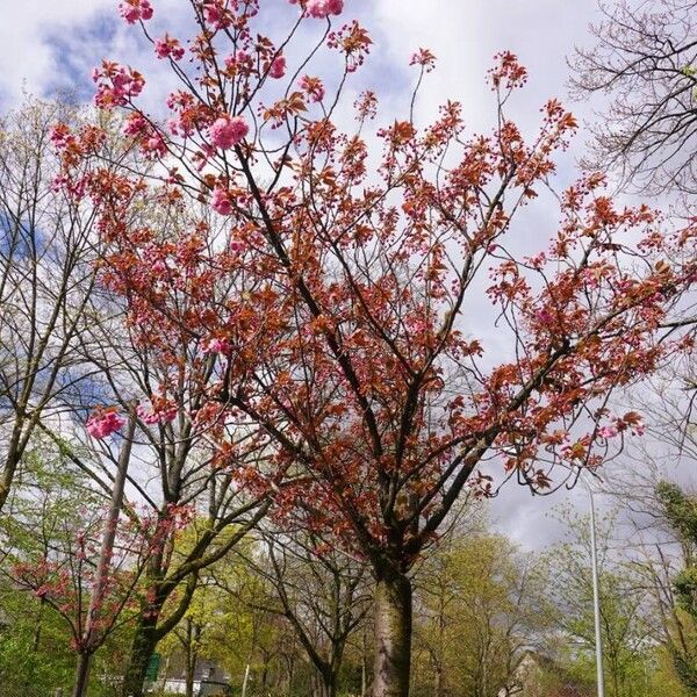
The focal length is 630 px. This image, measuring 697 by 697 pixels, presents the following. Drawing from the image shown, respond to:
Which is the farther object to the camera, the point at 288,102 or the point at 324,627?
the point at 324,627

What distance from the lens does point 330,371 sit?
6.72m

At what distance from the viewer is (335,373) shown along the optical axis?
22.4 feet

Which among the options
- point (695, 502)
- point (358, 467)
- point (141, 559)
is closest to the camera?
point (358, 467)

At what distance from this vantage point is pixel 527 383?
5.64 meters

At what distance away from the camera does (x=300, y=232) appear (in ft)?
16.9

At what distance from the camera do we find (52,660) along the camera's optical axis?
1338 centimetres

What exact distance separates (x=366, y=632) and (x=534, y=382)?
19603mm

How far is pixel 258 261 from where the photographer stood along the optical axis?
5.24 m

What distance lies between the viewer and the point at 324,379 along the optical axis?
6.86m

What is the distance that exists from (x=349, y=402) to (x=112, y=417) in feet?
9.13

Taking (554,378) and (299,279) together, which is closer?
(299,279)

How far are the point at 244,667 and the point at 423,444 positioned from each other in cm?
2873

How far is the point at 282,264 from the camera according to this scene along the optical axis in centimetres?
493

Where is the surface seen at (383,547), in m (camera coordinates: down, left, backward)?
(1.73, -0.31, -5.50)

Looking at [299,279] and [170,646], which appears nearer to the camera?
[299,279]

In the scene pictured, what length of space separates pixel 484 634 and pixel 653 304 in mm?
29305

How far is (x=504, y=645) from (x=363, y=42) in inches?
1314

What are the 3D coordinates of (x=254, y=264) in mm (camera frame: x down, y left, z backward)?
(-684, 760, -5148)

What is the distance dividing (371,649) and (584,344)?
78.1 ft

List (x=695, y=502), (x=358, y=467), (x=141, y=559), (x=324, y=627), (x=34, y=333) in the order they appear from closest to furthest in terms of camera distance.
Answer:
(x=358, y=467) → (x=141, y=559) → (x=34, y=333) → (x=324, y=627) → (x=695, y=502)

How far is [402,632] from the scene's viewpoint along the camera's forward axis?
5234 millimetres

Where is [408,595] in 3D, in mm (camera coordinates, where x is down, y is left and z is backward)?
(2097, -508, -5383)
